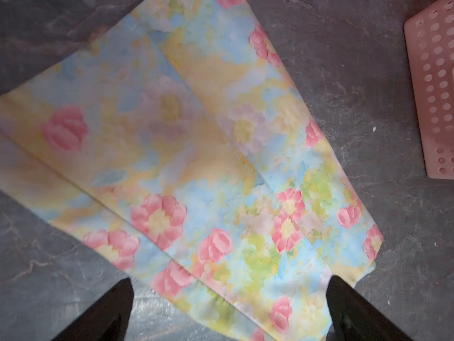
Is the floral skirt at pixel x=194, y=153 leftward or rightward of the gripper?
Left.
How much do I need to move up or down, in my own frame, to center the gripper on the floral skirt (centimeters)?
Up: 1.9 centimeters.
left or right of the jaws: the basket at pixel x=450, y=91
Right.
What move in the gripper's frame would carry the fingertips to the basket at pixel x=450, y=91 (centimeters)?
Right: 30.9 centimeters; up: 6.1 centimeters; forward: 23.3 centimeters.
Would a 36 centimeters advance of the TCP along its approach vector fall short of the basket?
Nope.
